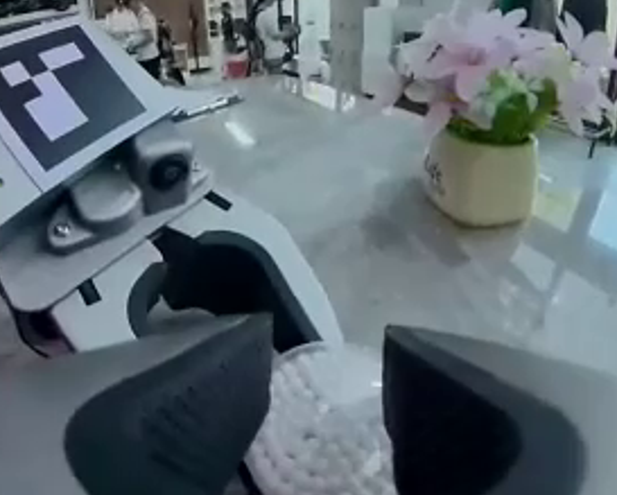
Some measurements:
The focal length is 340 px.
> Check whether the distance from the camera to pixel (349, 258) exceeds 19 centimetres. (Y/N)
Y
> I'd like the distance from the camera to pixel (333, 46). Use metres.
3.625 metres, roughly.
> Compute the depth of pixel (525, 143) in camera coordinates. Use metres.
I'd say 0.244 metres.
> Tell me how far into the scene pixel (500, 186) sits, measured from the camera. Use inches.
About 10.1 inches from the camera.
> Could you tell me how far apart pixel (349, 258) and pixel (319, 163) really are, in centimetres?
Just about 18.3 centimetres.
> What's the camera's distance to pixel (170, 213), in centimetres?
It's roughly 13.4 centimetres from the lens.
